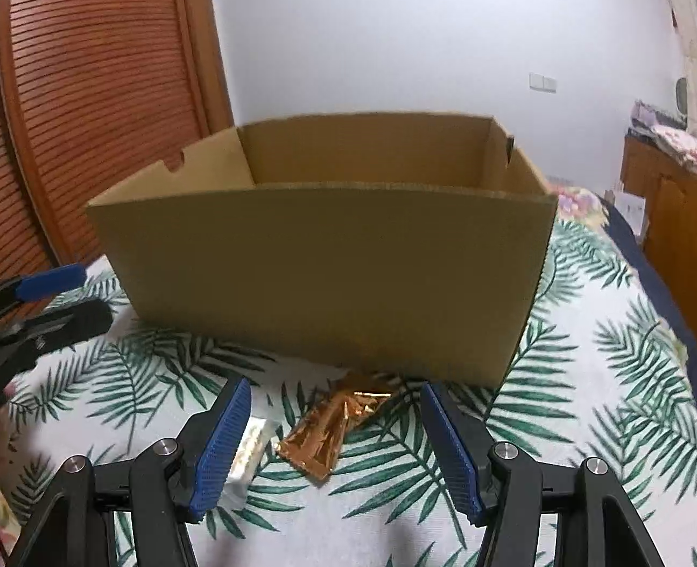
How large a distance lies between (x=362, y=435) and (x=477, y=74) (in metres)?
1.970

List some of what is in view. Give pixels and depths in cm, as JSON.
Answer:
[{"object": "crumpled gold snack packet", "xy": [328, 430], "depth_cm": 15.7}, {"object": "louvred wooden wardrobe door", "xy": [91, 101], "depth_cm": 58.3}, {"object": "white packet", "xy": [250, 451], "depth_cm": 15.1}, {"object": "open cardboard box", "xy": [333, 274], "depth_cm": 16.2}]

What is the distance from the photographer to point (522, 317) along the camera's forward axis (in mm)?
145

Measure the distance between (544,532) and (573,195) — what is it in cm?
127.0

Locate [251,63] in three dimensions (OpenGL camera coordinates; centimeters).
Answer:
(-61.6, 144.2, -175.2)

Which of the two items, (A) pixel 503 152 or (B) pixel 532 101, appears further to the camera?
(B) pixel 532 101

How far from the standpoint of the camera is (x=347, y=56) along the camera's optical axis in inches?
63.81

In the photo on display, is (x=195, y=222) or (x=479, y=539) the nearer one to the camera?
(x=479, y=539)

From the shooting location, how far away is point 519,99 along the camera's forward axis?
1.505 m

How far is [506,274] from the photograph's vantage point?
134 mm

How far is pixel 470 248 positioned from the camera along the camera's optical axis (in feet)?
0.432

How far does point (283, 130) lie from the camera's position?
35.7 centimetres

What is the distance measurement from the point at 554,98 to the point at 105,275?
2.131 m

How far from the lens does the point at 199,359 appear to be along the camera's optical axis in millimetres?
224

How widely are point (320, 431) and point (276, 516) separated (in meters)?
0.051

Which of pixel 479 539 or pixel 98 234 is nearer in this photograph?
pixel 479 539

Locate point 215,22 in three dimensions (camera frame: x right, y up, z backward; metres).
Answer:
(-0.846, 1.727, -1.543)

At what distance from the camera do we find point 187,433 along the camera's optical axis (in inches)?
3.02
